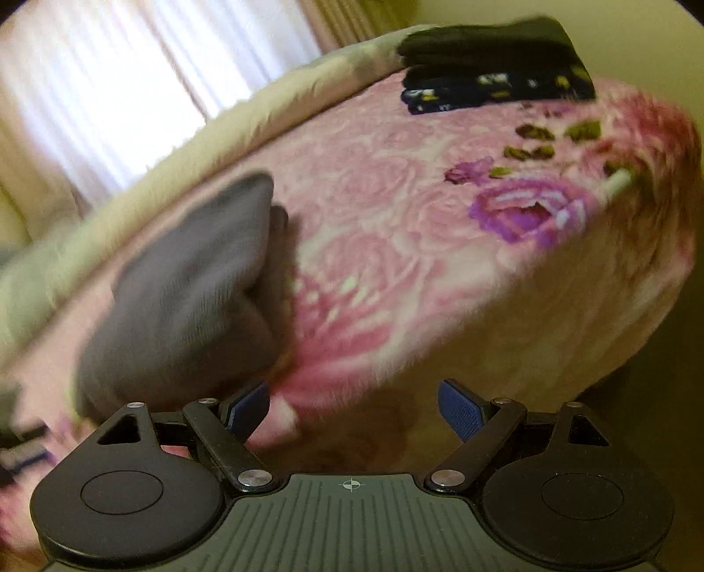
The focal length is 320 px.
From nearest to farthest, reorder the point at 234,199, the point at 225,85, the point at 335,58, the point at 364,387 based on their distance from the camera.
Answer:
the point at 364,387
the point at 234,199
the point at 335,58
the point at 225,85

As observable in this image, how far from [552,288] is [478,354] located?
0.081 metres

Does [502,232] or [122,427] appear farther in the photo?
[502,232]

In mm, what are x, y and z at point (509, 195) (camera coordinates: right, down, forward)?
(138, -97, 250)

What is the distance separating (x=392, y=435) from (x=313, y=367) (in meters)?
0.075

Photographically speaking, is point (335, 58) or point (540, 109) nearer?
point (540, 109)

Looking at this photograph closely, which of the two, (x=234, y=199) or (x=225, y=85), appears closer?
(x=234, y=199)

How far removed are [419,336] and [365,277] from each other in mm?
75

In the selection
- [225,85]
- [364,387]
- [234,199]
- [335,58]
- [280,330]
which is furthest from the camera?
[225,85]

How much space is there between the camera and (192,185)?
74.2 cm

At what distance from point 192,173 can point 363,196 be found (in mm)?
613

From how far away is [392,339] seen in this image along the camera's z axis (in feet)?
0.681

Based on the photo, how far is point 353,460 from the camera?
0.225 meters

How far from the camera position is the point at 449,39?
1.201ft

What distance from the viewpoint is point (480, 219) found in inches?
9.58

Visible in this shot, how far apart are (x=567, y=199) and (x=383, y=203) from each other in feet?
0.583

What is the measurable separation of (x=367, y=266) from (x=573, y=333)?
0.200m

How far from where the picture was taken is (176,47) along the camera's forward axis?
1.262m

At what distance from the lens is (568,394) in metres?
0.292

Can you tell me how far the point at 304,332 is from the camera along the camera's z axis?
0.245 m

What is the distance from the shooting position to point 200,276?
0.238m

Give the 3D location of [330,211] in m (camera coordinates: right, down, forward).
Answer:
(-0.020, -0.105, 0.354)

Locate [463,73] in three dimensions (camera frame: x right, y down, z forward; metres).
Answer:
(0.175, -0.359, 0.390)
